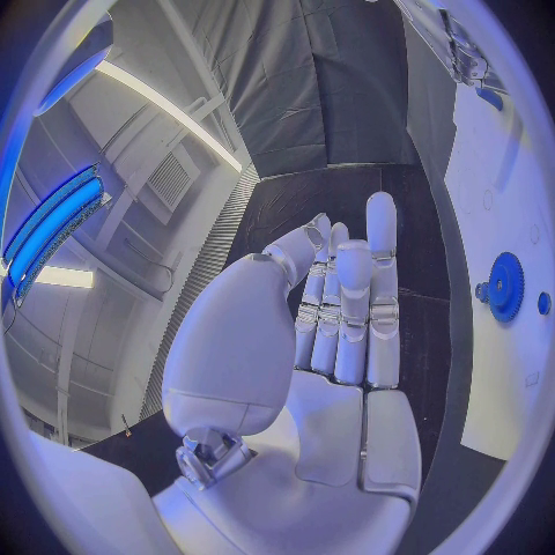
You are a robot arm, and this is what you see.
The camera is separated from the point at 385,126 by 66.7 centimetres.
Going straight from the point at 205,120 to the point at 385,126 covers 213.6 centimetres.
The estimated distance from the point at 297,202 to the point at 338,170 is 37.5 centimetres.
